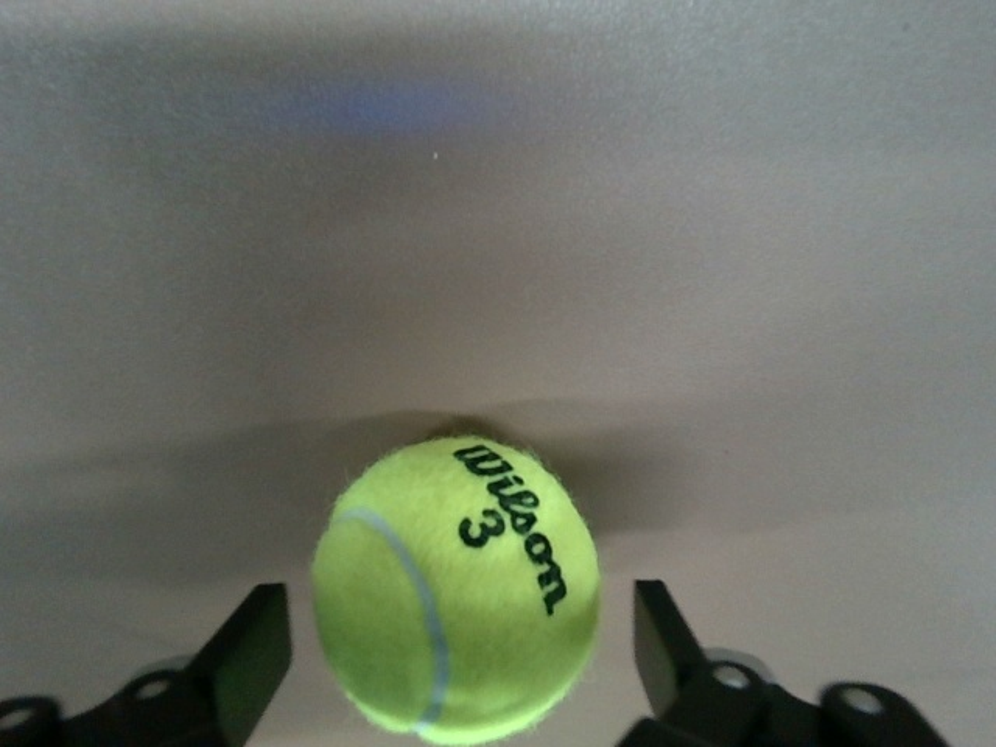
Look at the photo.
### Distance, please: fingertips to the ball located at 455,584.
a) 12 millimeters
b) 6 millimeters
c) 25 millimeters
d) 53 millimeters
d

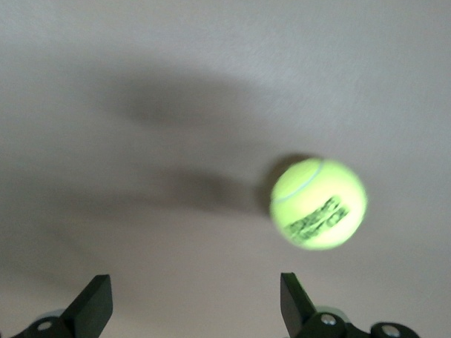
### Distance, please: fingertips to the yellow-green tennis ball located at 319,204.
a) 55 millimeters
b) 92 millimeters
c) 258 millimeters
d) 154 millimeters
b

